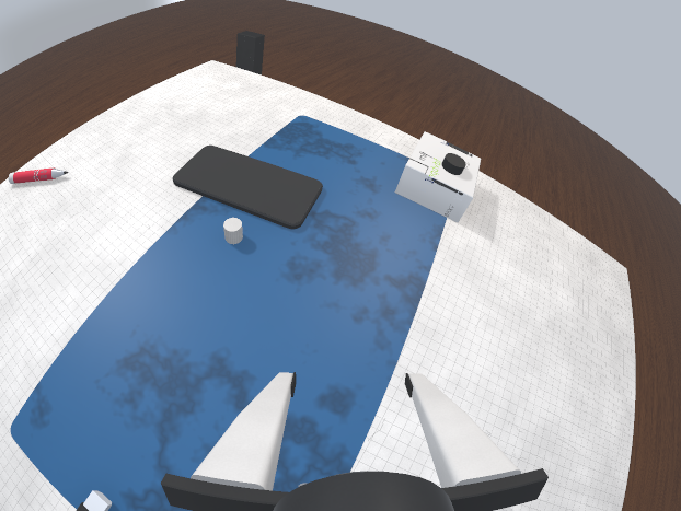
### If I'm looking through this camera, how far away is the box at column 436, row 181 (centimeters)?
roughly 35.5 centimeters

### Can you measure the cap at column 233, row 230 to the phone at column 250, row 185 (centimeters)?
roughly 7.4 centimeters

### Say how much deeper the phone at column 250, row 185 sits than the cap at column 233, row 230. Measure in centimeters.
roughly 5.3 centimeters

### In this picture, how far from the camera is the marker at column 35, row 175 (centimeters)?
roughly 29.1 centimeters

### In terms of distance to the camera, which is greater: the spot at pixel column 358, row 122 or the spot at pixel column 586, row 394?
the spot at pixel column 358, row 122

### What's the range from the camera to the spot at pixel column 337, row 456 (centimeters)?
roughly 21.0 centimeters

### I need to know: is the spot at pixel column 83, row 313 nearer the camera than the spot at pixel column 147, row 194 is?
yes

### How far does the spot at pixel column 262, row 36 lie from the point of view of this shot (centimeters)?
roughly 137.4 centimeters

